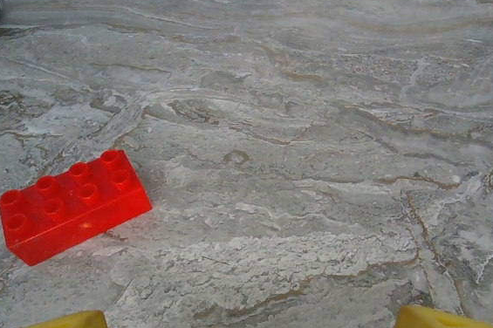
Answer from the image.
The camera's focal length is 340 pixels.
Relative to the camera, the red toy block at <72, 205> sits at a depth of 6.2 inches.
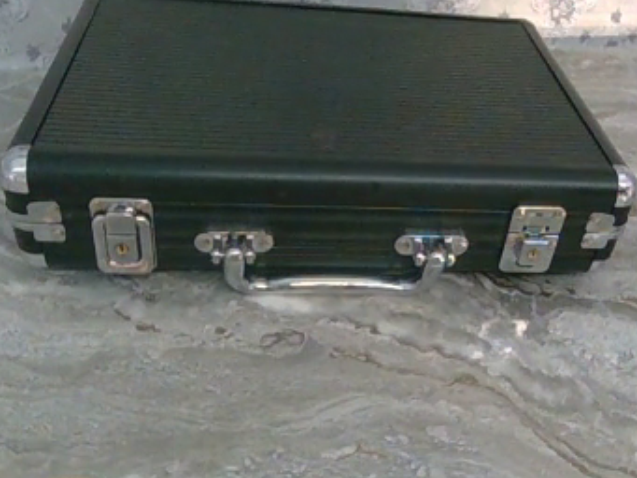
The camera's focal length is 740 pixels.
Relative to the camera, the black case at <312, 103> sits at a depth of 14.9 inches.
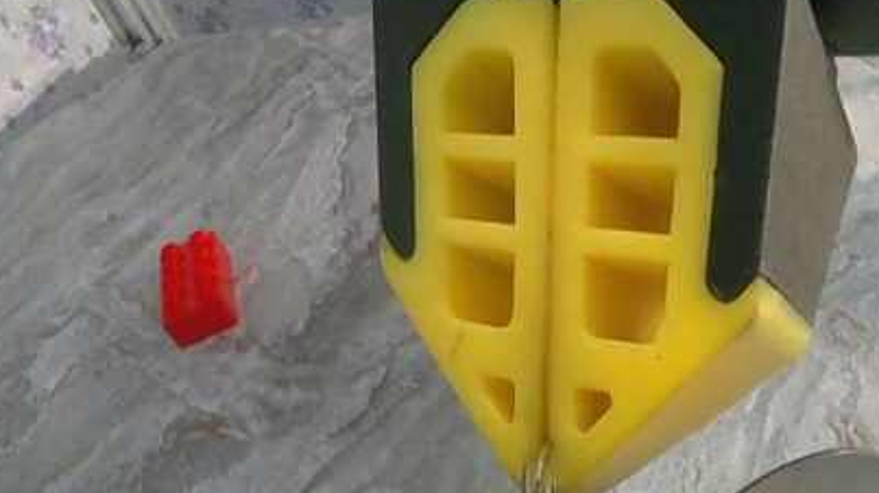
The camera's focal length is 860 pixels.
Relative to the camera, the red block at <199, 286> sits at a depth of 16.8 inches.
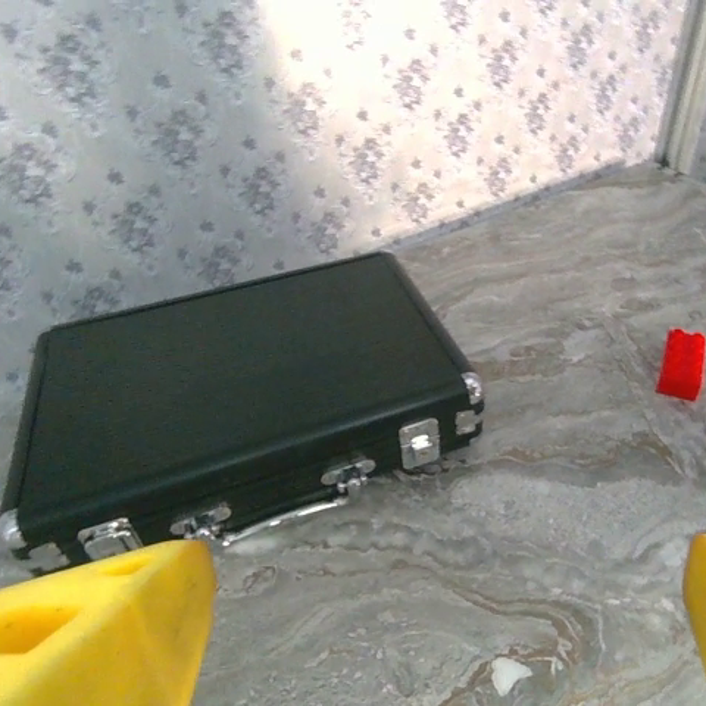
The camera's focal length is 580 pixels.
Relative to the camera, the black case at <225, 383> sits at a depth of 15.6 inches.
